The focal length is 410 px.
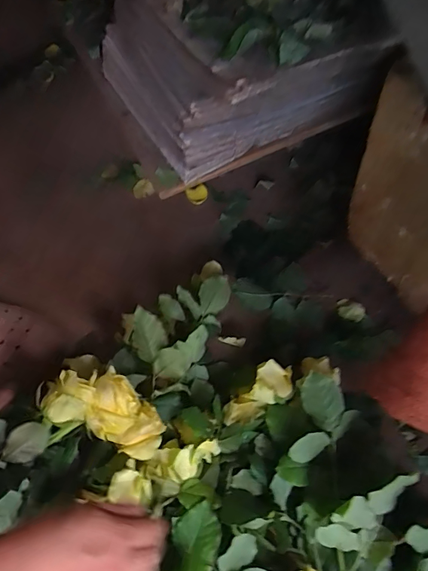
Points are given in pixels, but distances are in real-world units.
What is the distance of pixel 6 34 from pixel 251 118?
4.058 ft

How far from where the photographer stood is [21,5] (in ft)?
4.275

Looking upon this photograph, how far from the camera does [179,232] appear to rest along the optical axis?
0.680m

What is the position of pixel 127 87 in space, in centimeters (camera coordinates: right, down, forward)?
(-10.5, -24.2, 51.3)

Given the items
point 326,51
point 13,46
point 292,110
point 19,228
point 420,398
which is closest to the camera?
point 420,398

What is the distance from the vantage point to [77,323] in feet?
1.982

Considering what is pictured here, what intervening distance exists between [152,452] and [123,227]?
39.9 centimetres

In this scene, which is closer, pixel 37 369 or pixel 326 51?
pixel 326 51

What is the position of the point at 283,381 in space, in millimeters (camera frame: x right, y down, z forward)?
(83, 115, 483)

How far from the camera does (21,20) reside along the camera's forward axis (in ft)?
4.263

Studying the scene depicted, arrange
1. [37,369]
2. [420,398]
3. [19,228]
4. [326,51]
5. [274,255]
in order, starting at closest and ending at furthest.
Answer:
[420,398] → [326,51] → [37,369] → [274,255] → [19,228]

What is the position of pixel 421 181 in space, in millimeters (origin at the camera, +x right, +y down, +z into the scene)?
(217, -109, 414)

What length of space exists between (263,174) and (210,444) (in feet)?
1.583

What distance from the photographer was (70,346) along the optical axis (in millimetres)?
565

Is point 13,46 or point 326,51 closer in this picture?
point 326,51

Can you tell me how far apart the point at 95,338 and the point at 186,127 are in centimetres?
32.7

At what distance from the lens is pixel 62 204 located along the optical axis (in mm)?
738

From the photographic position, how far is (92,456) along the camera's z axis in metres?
0.418

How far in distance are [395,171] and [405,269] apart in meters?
0.138

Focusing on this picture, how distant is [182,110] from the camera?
1.393 feet

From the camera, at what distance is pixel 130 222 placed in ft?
2.332

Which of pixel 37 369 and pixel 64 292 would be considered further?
pixel 64 292

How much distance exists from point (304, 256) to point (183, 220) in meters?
0.212
